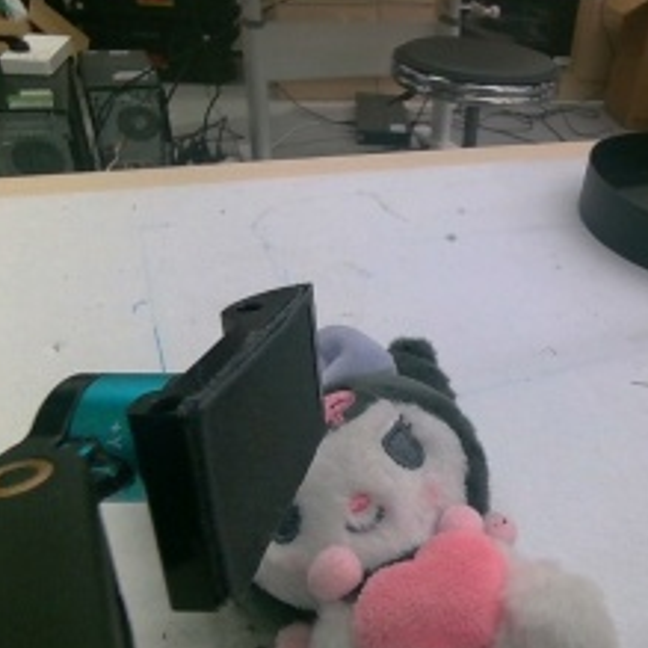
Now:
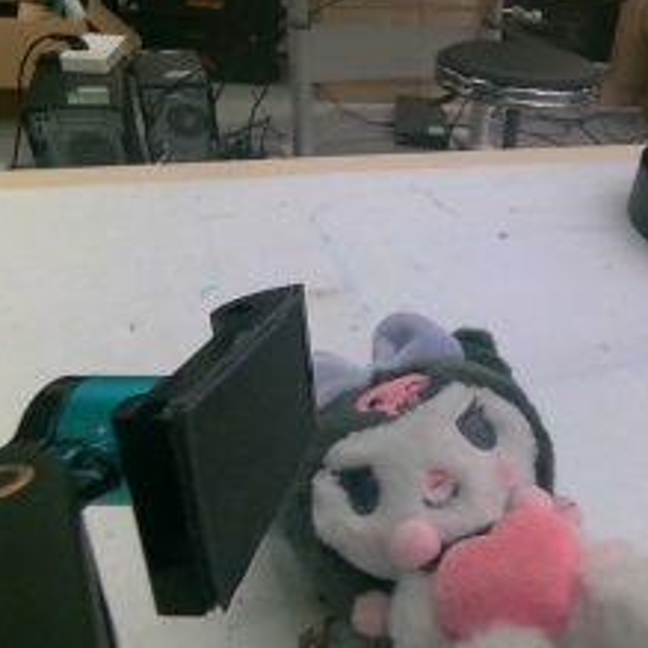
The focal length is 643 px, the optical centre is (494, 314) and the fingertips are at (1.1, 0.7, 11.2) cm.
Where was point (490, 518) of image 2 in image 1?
[416, 541]
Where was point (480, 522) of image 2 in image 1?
[407, 545]
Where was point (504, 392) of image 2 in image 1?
[434, 407]
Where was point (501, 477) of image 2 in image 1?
[429, 497]
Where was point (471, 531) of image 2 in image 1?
[396, 555]
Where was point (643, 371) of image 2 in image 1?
[590, 373]
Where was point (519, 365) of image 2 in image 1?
[460, 374]
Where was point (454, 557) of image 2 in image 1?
[374, 586]
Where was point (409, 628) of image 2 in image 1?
out of view
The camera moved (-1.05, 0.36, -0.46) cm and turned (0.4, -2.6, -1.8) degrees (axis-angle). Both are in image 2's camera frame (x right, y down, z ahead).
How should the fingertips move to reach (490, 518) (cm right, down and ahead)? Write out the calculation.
In image 1: (416, 541)
Lens distortion: small
Without the rotation = (416, 541) rotated by (-0.4, 2.6, 1.8) degrees = (438, 543)
Parallax in x = 438 - 490 = -52 px
Pixels from centre = 438 - 494 = -56 px
Depth = (focal length × move right - pixels from centre × move ahead) / parallax = (643 × (-1.05) - (-56) × (-0.46)) / (-52) = (-675.15 - 25.76) / (-52) = -700.91 / (-52) = 13.5 cm
Right of the camera = (x - centre x) × depth / focal length = (490 - 494) × 13.5 / 643 = -0.1 cm
Down from the camera = (y - centre y) × depth / focal length = (518 - 314) × 13.5 / 643 = 4.3 cm
Offset = (right, down, depth) - fingertips = (-0.1, 4.3, 13.5) - (1.1, 0.7, 11.2) = (-1.2, 3.6, 2.3) cm
Would closing now pinch that exact spot? no
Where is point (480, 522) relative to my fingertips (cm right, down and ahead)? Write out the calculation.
In image 1: (407, 545)
Lens distortion: small
Without the rotation = (407, 545) rotated by (-0.4, 2.6, 1.8) degrees = (429, 546)
Parallax in x = 429 - 480 = -51 px
Pixels from centre = 429 - 494 = -65 px
Depth = (focal length × move right - pixels from centre × move ahead) / parallax = (643 × (-1.05) - (-65) × (-0.46)) / (-51) = (-675.15 - 29.9) / (-51) = -705.05 / (-51) = 13.8 cm
Right of the camera = (x - centre x) × depth / focal length = (480 - 494) × 13.8 / 643 = -0.3 cm
Down from the camera = (y - centre y) × depth / focal length = (522 - 314) × 13.8 / 643 = 4.5 cm
Offset = (right, down, depth) - fingertips = (-0.3, 4.5, 13.8) - (1.1, 0.7, 11.2) = (-1.4, 3.8, 2.6) cm
Would closing now pinch that exact spot? no
